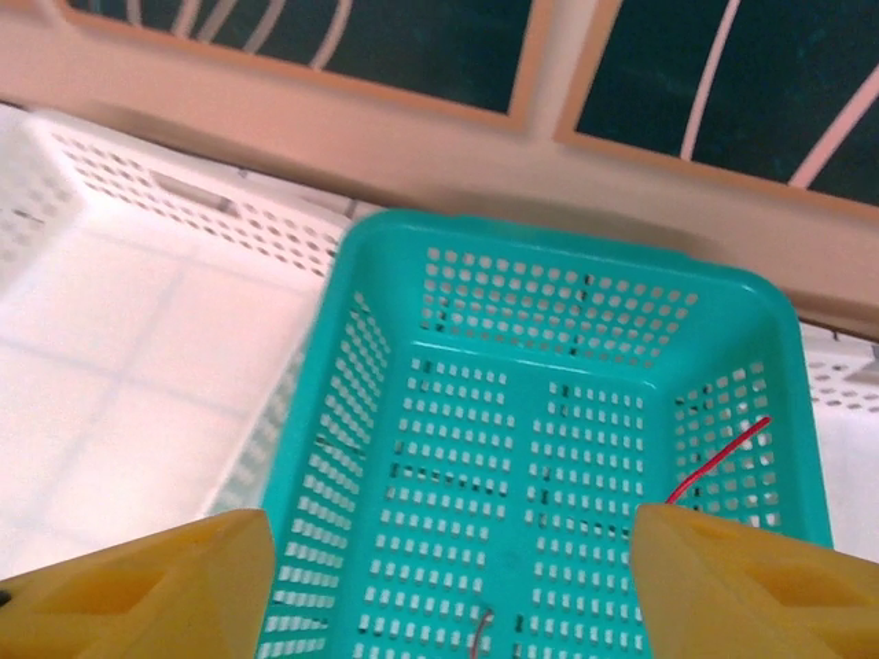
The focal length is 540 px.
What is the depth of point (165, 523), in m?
0.331
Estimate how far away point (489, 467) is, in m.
0.359
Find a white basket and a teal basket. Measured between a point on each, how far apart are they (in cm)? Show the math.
White basket: pixel (162, 278), depth ≈ 40.4 cm
Teal basket: pixel (514, 385), depth ≈ 38.3 cm
Offset across the image ≈ 27.2 cm
Depth offset = 40.4 − 38.3 = 2.1 cm
Distance = √(offset across the image² + depth offset²) = √(27.2² + 2.1²) = 27.3 cm
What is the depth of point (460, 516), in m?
0.343
